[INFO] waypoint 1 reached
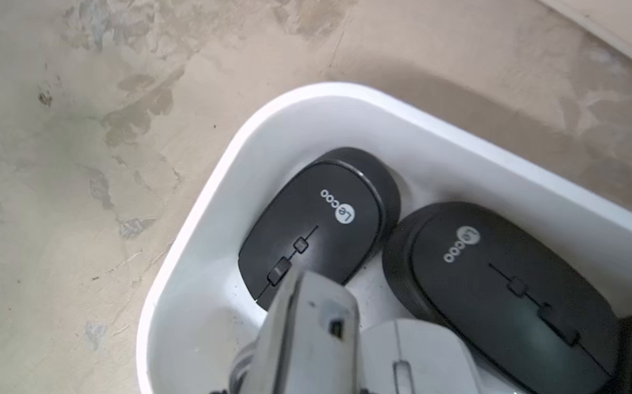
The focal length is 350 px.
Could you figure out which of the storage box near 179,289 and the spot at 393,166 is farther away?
spot at 393,166
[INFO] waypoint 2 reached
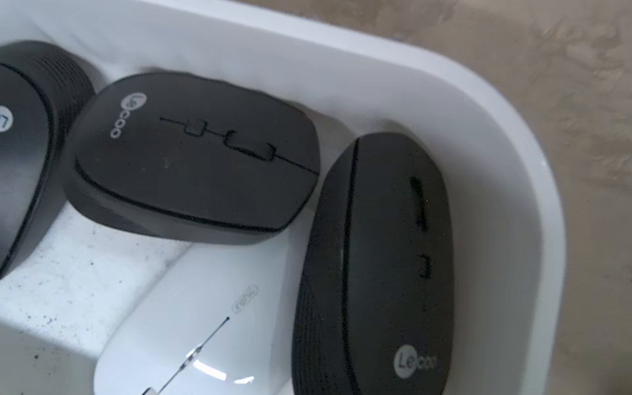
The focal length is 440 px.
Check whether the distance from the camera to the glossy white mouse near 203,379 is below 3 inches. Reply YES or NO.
NO
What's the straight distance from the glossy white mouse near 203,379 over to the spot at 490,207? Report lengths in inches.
4.4
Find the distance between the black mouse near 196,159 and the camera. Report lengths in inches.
5.8
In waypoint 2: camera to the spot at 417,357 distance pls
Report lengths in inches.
5.6
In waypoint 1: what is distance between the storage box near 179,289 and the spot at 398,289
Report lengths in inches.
4.1
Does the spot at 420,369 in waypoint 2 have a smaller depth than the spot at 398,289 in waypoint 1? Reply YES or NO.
YES
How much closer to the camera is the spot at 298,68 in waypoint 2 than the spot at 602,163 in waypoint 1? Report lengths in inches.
2.0
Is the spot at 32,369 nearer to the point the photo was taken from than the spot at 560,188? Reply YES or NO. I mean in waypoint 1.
NO
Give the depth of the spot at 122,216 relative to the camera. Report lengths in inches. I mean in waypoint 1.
9.2
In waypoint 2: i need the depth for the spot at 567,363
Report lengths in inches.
7.2
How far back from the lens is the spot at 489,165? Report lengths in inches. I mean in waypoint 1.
5.8
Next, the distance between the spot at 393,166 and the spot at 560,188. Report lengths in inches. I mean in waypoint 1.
3.0
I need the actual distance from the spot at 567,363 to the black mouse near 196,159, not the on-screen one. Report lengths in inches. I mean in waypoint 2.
6.3
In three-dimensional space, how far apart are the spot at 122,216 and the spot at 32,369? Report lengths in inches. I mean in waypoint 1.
4.7
